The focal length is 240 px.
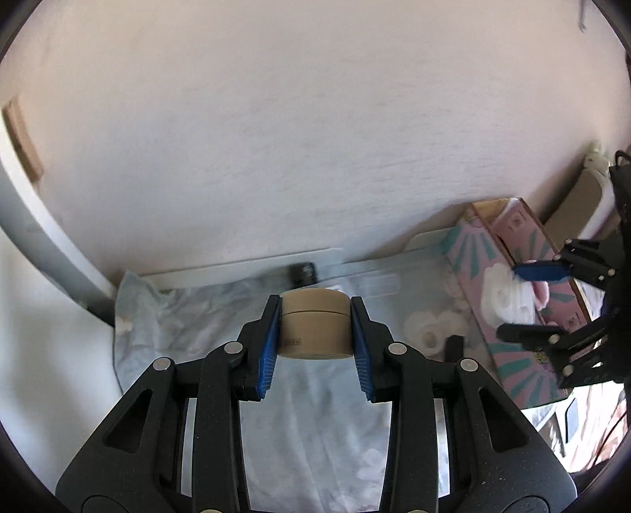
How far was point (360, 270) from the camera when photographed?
298 millimetres

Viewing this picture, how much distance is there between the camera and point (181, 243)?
0.688 feet

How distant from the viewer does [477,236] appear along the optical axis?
0.278 meters

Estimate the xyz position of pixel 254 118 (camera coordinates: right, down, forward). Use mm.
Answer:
(-43, -92, 149)

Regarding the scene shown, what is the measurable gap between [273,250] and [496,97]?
1.008ft

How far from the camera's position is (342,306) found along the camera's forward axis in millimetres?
105

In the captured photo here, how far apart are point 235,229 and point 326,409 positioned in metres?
0.186

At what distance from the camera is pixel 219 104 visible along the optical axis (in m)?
0.132

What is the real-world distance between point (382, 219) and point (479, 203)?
16.6 centimetres

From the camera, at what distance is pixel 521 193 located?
1.074 feet

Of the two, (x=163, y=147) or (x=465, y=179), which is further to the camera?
(x=465, y=179)

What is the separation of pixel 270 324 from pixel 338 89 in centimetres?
16.0

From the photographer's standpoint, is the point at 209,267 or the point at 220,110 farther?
the point at 209,267

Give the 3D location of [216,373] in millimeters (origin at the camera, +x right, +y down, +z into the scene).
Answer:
(-31, 39, 65)

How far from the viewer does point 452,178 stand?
0.838 feet

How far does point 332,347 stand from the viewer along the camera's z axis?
0.310 ft

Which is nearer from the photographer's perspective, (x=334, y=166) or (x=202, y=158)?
(x=202, y=158)

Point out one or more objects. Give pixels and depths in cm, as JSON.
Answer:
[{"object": "tan jar", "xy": [316, 325], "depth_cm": 9.7}, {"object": "cloth", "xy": [316, 426], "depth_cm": 17.2}]
